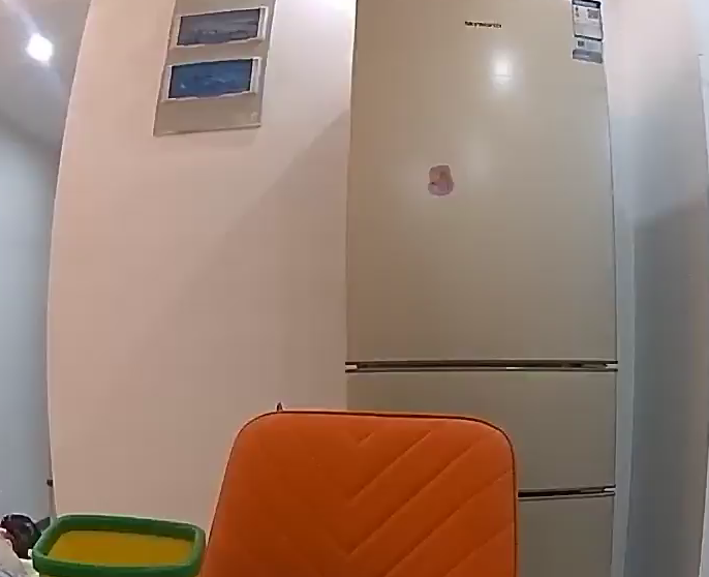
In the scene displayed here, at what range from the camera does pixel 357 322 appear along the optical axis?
1165 millimetres

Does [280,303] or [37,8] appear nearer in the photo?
[280,303]

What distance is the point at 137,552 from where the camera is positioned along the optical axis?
47.8cm

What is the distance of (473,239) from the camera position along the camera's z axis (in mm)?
1173

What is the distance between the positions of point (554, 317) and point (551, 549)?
0.446 meters

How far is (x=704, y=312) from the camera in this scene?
49.17 inches

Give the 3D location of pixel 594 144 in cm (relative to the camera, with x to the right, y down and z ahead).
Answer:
(46.0, -30.8, 119.3)

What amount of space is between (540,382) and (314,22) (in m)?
1.266

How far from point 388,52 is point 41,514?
3019mm

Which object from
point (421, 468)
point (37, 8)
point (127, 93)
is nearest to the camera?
point (421, 468)

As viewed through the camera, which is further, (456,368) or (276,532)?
(456,368)

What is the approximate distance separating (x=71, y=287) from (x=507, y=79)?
1.277m

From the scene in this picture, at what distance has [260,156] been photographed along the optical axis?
1736 millimetres

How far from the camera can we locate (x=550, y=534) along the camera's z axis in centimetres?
109.5

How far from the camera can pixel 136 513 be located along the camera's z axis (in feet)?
5.362

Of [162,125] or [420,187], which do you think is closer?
[420,187]

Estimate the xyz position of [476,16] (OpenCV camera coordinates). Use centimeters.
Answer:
(22.4, -58.4, 123.5)

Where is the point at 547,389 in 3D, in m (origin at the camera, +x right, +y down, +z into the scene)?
(0.357, 0.182, 1.131)

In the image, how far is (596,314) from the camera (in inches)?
45.14

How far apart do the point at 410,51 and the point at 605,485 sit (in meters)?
0.945

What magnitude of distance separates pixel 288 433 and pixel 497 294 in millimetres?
590

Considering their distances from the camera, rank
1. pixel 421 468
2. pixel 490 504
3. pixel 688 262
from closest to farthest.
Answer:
1. pixel 490 504
2. pixel 421 468
3. pixel 688 262

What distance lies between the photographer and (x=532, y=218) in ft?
3.854
